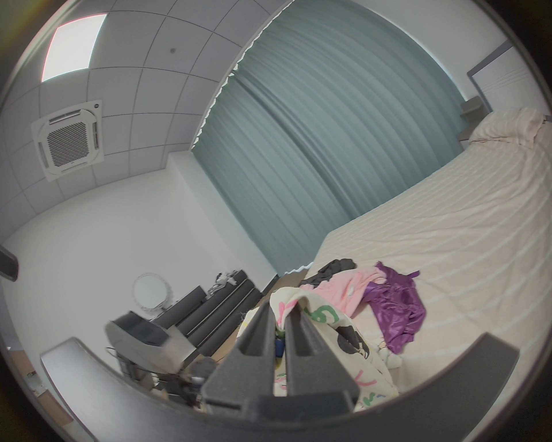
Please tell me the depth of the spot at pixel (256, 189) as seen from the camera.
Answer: 2.06 meters
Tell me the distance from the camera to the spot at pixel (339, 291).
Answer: 0.46 meters
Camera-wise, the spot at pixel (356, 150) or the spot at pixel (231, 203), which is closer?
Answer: the spot at pixel (356, 150)
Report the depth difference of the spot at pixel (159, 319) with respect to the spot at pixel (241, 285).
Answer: -0.85 meters
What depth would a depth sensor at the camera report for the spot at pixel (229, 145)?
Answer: 2.00 meters
